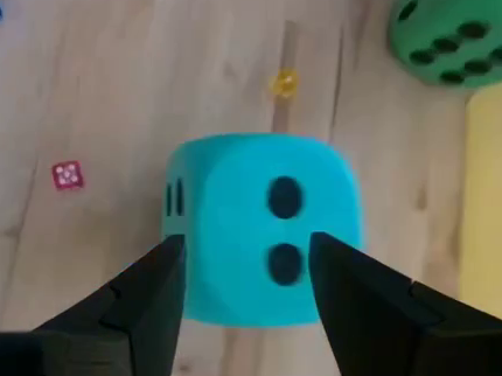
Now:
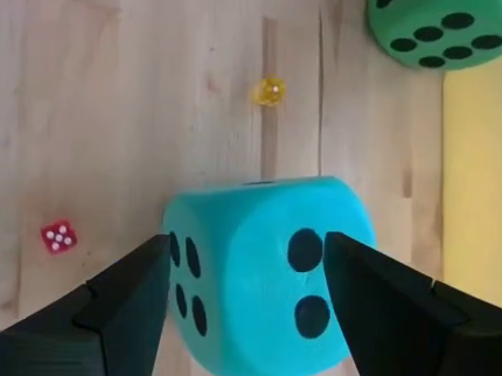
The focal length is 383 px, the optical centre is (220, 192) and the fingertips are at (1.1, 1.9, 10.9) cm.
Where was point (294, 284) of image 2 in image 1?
[270, 229]
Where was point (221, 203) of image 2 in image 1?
[205, 144]
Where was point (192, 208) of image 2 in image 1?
[183, 152]
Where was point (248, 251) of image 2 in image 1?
[225, 189]
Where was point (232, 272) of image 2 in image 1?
[207, 207]
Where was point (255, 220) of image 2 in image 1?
[236, 159]
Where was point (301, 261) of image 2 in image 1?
[279, 206]
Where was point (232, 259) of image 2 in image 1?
[208, 194]
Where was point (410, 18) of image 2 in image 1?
[427, 27]
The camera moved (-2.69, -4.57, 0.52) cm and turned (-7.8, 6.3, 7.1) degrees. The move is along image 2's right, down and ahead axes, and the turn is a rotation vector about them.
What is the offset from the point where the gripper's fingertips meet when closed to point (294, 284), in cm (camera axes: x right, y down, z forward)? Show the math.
Same point in image 1: (270, 229)
Lens distortion: small
With the camera's turn undone = (270, 229) rotated by (7.8, -6.3, -7.1) degrees = (228, 173)
Shift in y = 173 − 284 = -111 px
Pixels from centre = 173 − 192 = -19 px
Depth = (focal length × move down − pixels from centre × move ahead) ÷ shift = (383 × (-4.57) − (-19) × 0.52) ÷ (-111) = (-1750.31 − (-9.88)) ÷ (-111) = -1740.43 ÷ (-111) = 15.7 cm
Right of the camera = (x − centre x) × depth ÷ focal length = (294 − 220) × 15.7 ÷ 383 = 3.0 cm
Down from the camera = (y − centre y) × depth ÷ focal length = (284 − 192) × 15.7 ÷ 383 = 3.8 cm
From the fingertips = (right, down, depth) − fingertips = (3.0, 3.8, 15.7) − (1.1, 1.9, 10.9) = (1.9, 1.9, 4.8) cm
Would closing now pinch that exact spot? no
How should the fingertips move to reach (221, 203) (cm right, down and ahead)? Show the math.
Same point in image 1: (205, 144)
Lens distortion: small
With the camera's turn undone = (205, 144) rotated by (7.8, -6.3, -7.1) degrees = (152, 94)
Shift in y = 94 − 203 = -109 px
Pixels from centre = 94 − 192 = -98 px
Depth = (focal length × move down − pixels from centre × move ahead) ÷ shift = (383 × (-4.57) − (-98) × 0.52) ÷ (-109) = (-1750.31 − (-50.96)) ÷ (-109) = -1699.35 ÷ (-109) = 15.6 cm
Right of the camera = (x − centre x) × depth ÷ focal length = (221 − 220) × 15.6 ÷ 383 = 0.0 cm
Down from the camera = (y − centre y) × depth ÷ focal length = (203 − 192) × 15.6 ÷ 383 = 0.4 cm
From the fingertips = (right, down, depth) − fingertips = (0.0, 0.4, 15.6) − (1.1, 1.9, 10.9) = (-1.1, -1.5, 4.7) cm
Would closing now pinch that exact spot? no
